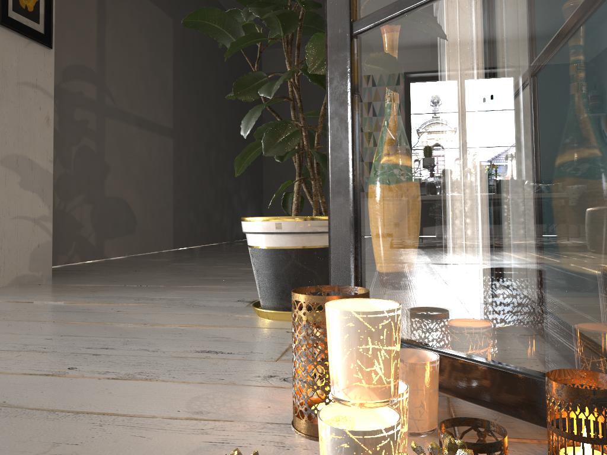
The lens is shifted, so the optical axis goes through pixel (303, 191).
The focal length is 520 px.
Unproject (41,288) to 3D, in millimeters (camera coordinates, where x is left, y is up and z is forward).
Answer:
(1136, -422, 2276)

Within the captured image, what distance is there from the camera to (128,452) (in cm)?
66

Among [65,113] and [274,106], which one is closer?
[65,113]

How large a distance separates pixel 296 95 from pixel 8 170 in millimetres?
1577

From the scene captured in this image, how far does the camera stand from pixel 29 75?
8.38ft

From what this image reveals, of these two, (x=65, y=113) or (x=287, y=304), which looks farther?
(x=65, y=113)

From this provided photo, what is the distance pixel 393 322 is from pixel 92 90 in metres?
3.78

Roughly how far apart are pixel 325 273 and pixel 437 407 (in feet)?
2.63

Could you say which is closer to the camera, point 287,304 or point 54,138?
point 287,304

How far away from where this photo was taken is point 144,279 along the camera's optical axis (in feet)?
8.47

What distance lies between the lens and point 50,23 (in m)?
2.70

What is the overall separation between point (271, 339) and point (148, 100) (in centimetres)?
382

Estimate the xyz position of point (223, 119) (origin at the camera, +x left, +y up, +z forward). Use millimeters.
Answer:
(999, 907, 6574)

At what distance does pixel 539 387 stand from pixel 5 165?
94.8 inches

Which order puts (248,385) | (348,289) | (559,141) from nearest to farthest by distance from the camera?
(559,141), (348,289), (248,385)

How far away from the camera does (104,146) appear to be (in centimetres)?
396

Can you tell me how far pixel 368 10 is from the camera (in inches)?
39.3

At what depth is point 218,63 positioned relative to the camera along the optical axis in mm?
6431

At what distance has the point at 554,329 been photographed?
685mm

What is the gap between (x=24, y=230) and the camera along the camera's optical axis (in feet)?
8.20

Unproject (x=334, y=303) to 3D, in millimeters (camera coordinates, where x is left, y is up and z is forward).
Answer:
(-34, -124, 582)

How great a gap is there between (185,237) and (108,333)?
4.06 metres

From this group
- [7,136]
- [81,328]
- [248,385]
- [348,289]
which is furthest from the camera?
[7,136]
